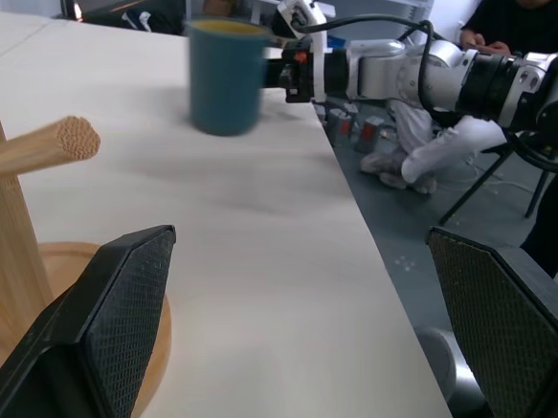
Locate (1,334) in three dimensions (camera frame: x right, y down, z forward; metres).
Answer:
(-0.126, 0.057, 0.165)

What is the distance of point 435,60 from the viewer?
13.75 inches

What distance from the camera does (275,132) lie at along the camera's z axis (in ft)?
1.375

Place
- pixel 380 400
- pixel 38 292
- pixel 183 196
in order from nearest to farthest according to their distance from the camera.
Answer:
pixel 38 292 → pixel 380 400 → pixel 183 196

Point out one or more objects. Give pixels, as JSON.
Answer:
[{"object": "mug", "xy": [225, 71]}, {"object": "seated person", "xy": [525, 38]}]

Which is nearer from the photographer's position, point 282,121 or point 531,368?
point 531,368

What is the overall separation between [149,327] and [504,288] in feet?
0.239

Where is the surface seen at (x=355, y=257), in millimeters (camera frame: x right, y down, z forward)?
(57, 37, 285)

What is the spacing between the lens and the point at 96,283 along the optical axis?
66 mm

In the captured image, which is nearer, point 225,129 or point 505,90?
point 505,90

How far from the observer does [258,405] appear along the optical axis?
0.181 metres

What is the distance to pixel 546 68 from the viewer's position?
30.0 centimetres

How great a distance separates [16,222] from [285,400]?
143mm

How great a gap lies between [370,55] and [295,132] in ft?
0.363

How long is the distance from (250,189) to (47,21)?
1.782ft

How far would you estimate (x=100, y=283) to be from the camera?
6.6 cm

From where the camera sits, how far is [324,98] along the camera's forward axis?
417mm

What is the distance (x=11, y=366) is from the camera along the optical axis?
0.054 metres
